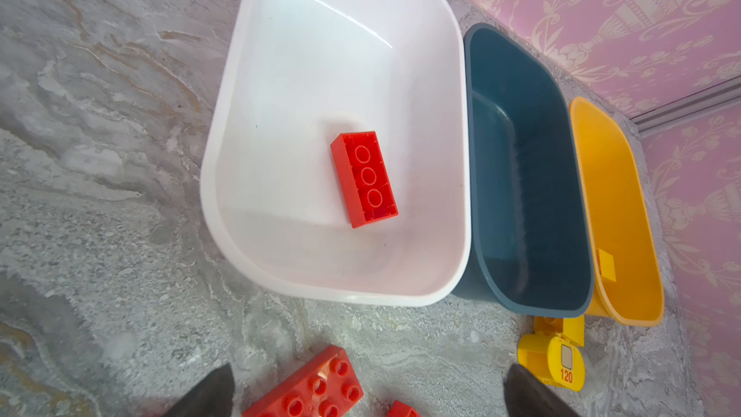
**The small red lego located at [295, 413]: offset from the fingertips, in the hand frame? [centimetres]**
left 4.0, then down 7.8, then forward 3.8

